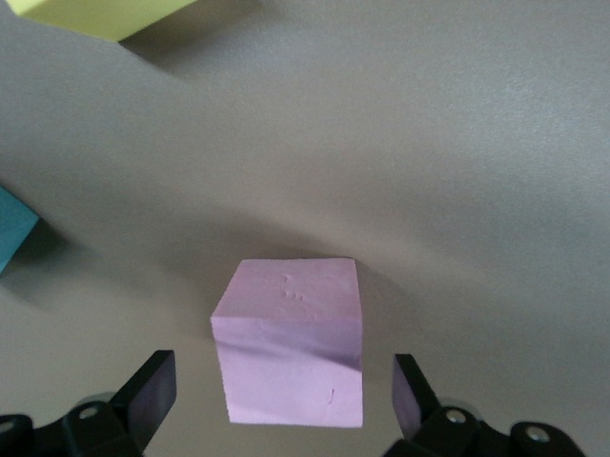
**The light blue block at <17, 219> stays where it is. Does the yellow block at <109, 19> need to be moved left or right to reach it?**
Left

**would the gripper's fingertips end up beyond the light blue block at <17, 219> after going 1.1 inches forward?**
No

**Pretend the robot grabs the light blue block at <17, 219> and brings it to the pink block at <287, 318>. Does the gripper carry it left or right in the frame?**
Right

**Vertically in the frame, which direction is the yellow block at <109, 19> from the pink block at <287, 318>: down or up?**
Up

